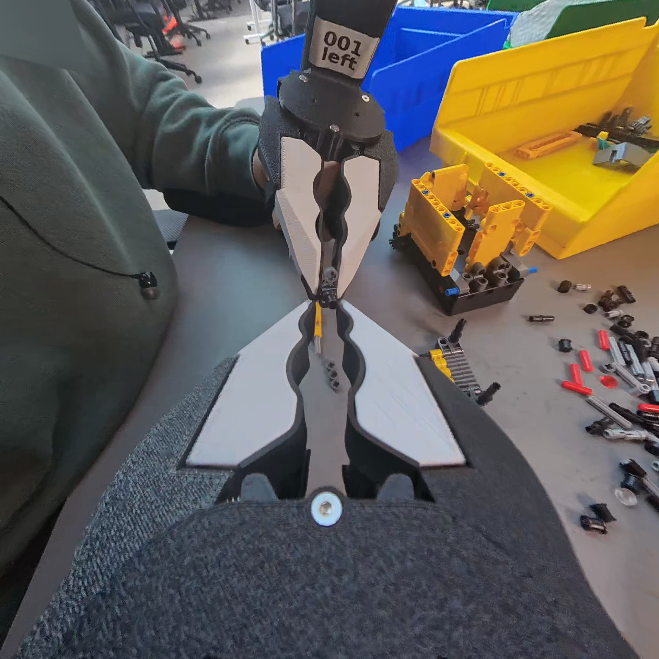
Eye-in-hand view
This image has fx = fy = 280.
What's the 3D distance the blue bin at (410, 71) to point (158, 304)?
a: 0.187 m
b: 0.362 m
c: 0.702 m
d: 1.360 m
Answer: b
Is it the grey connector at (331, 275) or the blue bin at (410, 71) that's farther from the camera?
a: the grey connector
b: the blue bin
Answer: b
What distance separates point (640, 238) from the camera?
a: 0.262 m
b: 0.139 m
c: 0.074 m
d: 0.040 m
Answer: a
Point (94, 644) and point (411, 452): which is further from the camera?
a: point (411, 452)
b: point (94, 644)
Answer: a
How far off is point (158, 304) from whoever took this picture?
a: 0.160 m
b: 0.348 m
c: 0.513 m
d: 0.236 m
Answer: d
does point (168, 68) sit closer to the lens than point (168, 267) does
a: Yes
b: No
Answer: b
